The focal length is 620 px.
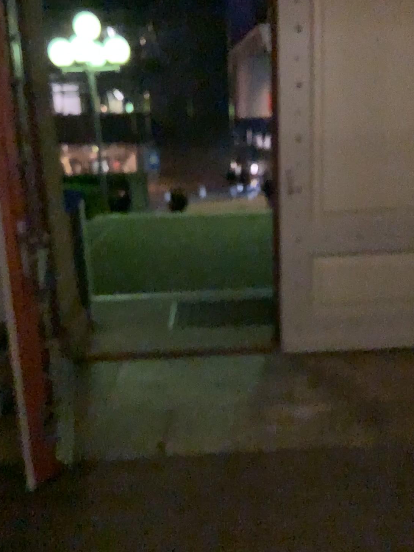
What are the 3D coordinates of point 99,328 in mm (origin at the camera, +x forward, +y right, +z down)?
(4661, -804, 395)

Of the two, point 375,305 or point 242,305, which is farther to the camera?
point 242,305

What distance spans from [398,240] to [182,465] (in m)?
2.01

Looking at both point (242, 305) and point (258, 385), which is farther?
point (242, 305)

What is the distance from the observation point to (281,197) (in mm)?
3821

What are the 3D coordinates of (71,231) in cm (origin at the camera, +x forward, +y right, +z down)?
(433, -94, -31)

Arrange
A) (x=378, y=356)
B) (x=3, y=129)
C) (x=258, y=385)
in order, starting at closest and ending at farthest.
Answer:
(x=3, y=129) < (x=258, y=385) < (x=378, y=356)

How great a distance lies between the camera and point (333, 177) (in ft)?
12.4

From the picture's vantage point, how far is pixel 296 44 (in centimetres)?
359

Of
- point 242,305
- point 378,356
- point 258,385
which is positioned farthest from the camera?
point 242,305

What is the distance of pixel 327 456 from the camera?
2792mm

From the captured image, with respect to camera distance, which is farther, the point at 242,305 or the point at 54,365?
the point at 242,305

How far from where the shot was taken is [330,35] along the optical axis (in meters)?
3.58

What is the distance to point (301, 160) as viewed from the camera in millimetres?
3744

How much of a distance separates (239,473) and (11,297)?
1228 mm

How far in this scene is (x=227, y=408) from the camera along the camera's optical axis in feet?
10.9

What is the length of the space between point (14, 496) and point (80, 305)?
1.99 m

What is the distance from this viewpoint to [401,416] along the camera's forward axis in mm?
3115

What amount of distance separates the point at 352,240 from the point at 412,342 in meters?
0.80

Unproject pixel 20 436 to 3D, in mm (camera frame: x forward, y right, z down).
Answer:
(2553, -766, 660)

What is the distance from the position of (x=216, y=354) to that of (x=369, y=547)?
2.03 m

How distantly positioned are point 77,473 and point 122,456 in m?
0.23

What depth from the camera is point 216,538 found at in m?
2.29
